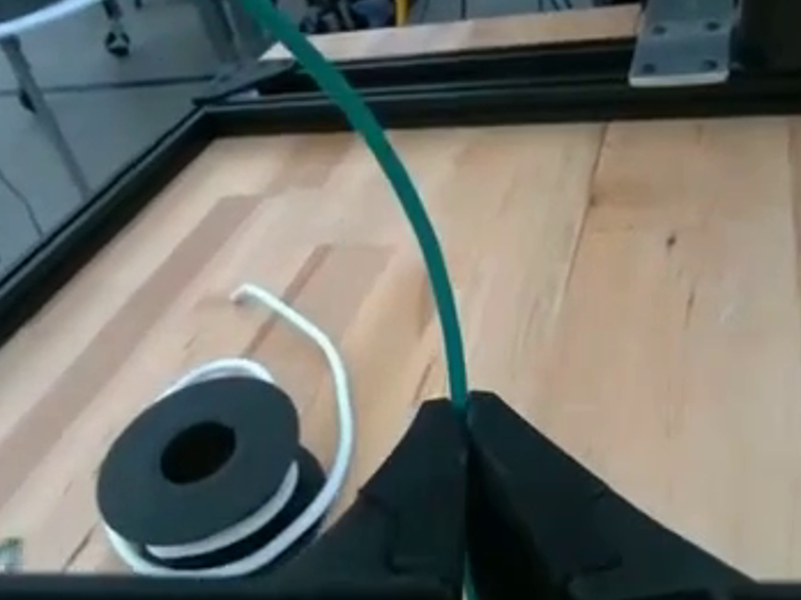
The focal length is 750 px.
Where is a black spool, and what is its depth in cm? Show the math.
Location: (199, 460)
Endpoints: (107, 525), (298, 430)
Size in the image = sqrt((298 - 107)^2 + (525 - 430)^2) = 213 px
Real size ≈ 6.4 cm
Distance = focal length * real size / size in the image = 750 * 6.4 / 213 = 22.5 cm
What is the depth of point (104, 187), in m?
0.45
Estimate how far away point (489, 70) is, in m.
0.47
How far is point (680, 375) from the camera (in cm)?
26.3
